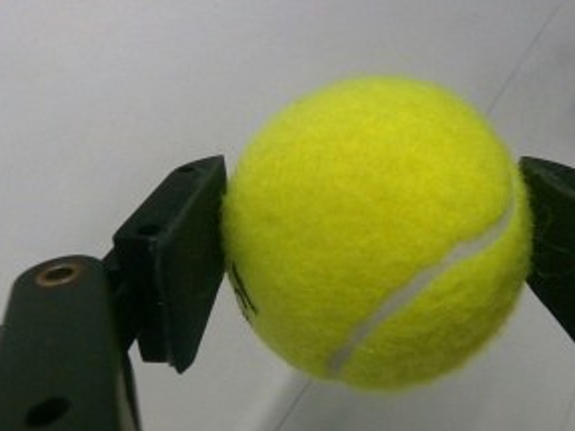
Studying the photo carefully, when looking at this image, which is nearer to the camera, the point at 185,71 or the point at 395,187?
the point at 395,187

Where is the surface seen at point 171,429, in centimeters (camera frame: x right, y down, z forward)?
(-4.2, 7.8, 16.3)

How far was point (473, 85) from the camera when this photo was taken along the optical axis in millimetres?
255

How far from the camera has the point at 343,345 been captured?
8.1 cm

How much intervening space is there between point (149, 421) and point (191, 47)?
8.33 inches

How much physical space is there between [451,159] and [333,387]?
120mm

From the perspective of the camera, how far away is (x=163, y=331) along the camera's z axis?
83 mm

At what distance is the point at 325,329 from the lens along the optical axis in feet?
0.27

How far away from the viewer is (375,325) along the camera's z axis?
0.08 metres

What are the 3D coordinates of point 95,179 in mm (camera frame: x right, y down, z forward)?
(-93, -17, 225)

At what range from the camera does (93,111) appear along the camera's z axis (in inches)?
9.86

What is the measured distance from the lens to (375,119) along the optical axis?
8.2cm

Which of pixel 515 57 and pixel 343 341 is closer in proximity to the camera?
pixel 343 341

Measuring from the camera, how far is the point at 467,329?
7.8 cm

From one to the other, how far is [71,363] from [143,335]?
0.082 feet

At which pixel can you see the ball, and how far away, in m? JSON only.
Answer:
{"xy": [375, 229], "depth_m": 0.076}

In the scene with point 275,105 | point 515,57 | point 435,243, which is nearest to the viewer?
point 435,243
